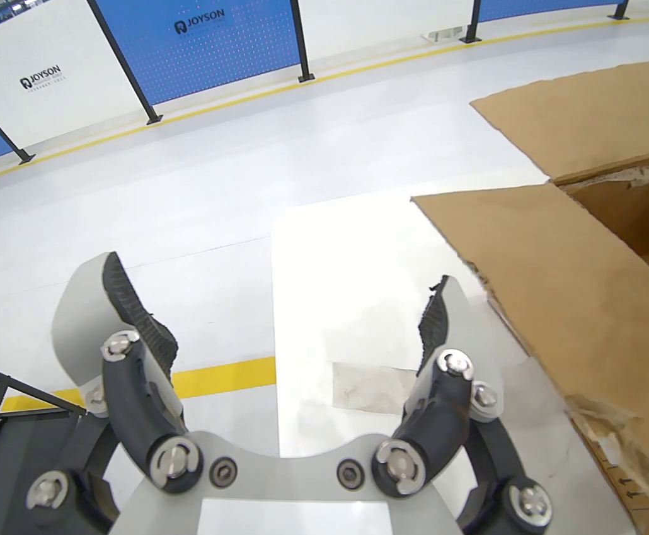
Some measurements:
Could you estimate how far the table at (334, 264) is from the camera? 43 cm
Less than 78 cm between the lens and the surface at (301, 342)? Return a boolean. true
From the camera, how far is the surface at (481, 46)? 255 cm
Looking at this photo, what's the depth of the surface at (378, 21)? 238 cm
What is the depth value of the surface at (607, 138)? 27 cm
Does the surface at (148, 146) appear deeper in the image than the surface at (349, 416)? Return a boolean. true
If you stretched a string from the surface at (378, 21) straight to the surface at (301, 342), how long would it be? 291 cm
